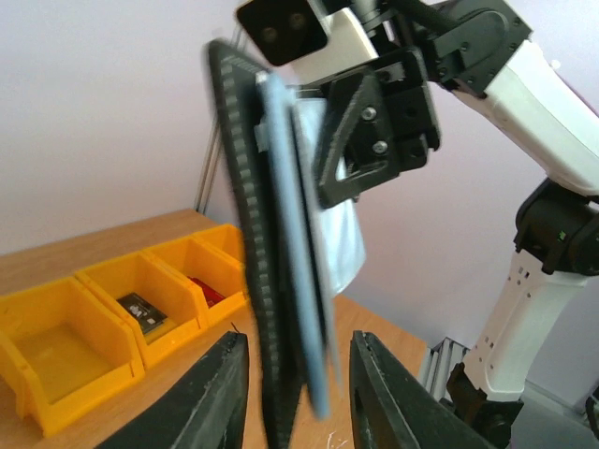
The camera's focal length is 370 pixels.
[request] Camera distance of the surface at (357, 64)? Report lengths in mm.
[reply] Roughly 209 mm.
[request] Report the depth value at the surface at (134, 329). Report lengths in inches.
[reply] Roughly 19 in.
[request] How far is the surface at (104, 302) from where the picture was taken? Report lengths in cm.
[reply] Roughly 50 cm.
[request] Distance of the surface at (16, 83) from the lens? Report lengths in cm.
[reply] Roughly 54 cm.
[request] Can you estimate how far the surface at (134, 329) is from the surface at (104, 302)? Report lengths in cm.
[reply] Roughly 6 cm.
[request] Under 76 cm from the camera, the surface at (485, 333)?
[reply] Yes.
